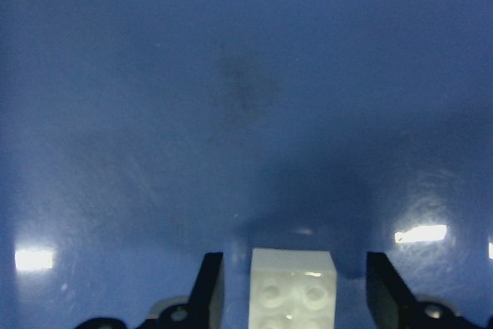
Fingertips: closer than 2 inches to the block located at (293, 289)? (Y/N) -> Y
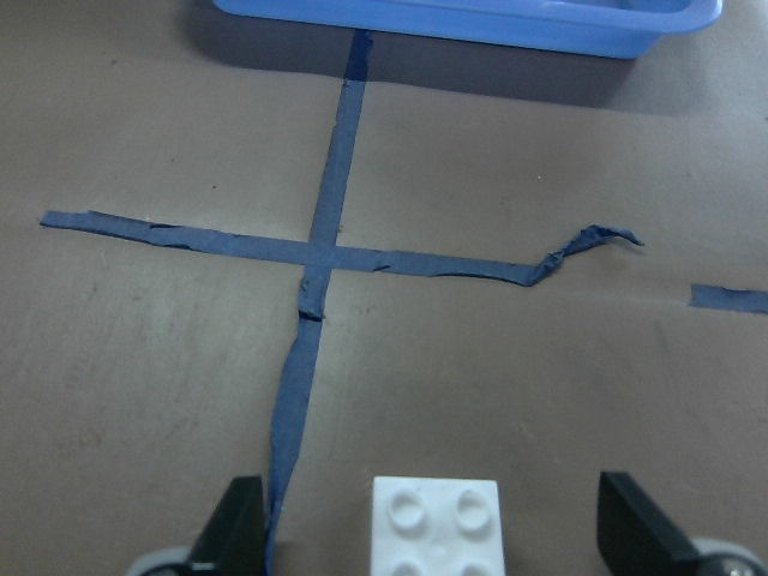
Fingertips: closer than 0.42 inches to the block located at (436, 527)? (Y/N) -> N
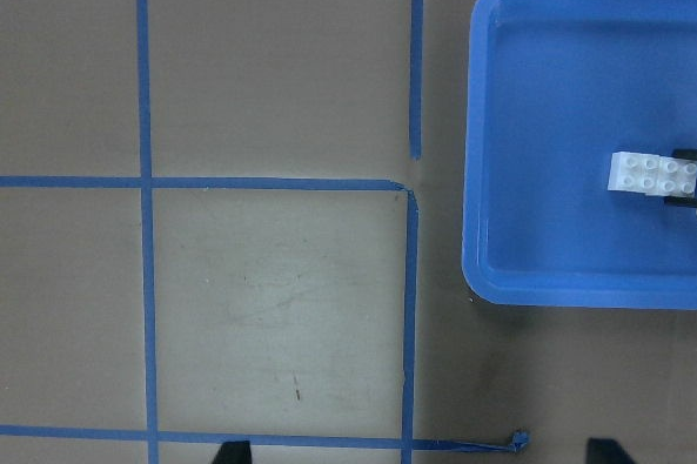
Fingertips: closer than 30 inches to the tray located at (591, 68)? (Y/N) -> Y
